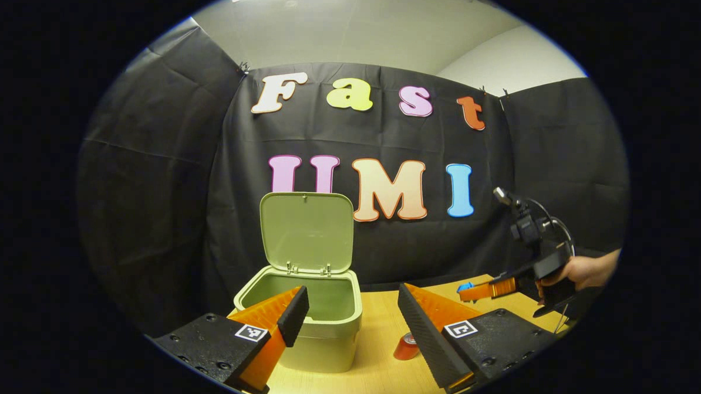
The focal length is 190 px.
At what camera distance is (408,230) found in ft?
2.492

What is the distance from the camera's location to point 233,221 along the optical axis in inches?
28.96

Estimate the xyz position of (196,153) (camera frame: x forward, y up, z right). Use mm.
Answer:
(559, 210, -646)

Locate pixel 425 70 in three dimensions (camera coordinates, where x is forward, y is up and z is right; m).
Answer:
(1.710, 1.875, 0.968)

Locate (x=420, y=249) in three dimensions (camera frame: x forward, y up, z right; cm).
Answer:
(76.7, -27.0, 31.8)

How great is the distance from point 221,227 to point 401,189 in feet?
2.794

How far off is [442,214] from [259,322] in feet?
2.741

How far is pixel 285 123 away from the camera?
0.741 metres

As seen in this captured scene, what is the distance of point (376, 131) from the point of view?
77.3 cm

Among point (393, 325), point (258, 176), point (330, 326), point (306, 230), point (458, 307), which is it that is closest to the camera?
point (458, 307)

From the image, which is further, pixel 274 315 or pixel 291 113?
pixel 291 113

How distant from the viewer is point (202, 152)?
594 mm

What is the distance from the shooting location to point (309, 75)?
0.764 meters

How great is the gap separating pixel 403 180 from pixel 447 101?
0.609 metres

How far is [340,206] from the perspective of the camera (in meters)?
0.343

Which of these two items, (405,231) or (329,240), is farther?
(405,231)

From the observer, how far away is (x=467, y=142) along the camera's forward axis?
30.85 inches

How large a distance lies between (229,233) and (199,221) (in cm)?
16.8

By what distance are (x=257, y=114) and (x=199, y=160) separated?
37.3 centimetres

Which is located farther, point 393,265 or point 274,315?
point 393,265

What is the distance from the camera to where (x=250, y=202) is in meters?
0.735

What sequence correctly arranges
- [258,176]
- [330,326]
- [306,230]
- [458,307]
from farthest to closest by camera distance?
1. [258,176]
2. [306,230]
3. [330,326]
4. [458,307]

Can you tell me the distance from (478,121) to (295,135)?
3.263 ft
